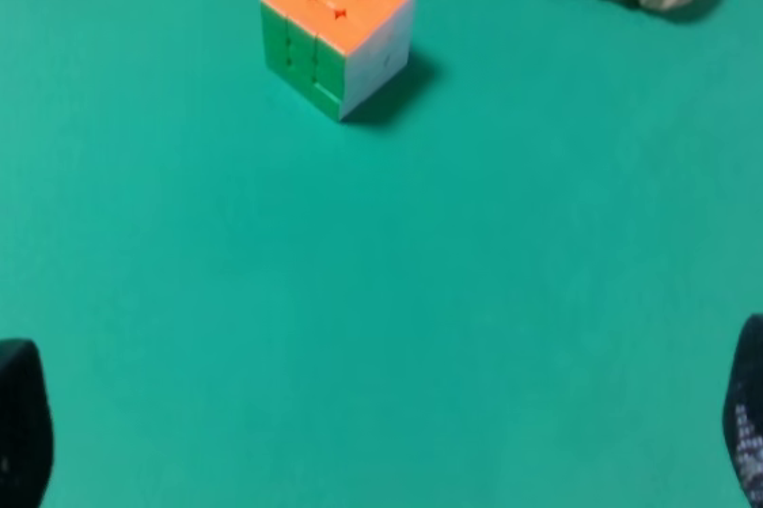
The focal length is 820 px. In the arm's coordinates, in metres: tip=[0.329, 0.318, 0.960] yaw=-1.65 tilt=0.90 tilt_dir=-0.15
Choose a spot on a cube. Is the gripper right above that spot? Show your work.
Cube: pixel (336, 25)
Where the gripper would land: below the picture
Gap right in the picture ≈ 0.006 m
Gap up in the picture ≈ 0.224 m
Picture right, in the arm's axes = (cos(yaw), sin(yaw)) = (cos(-1.65), sin(-1.65)) = (-0.079, -0.997)
Picture up, in the arm's axes = (-sin(yaw), cos(yaw)) = (0.997, -0.079)
Move = gap right * picture right + gap up * picture up = 0.006 * (-0.079, -0.997) + 0.224 * (0.997, -0.079) = (0.223, -0.024) m
New position = tip + move = (0.329, 0.318) + (0.223, -0.024) = (0.552, 0.294) m
Length of the move = sqrt(0.223^2 + (-0.024)^2) = 0.224 m
Lined up (within 0.02 m)? 0.224 >= 0.02, so no
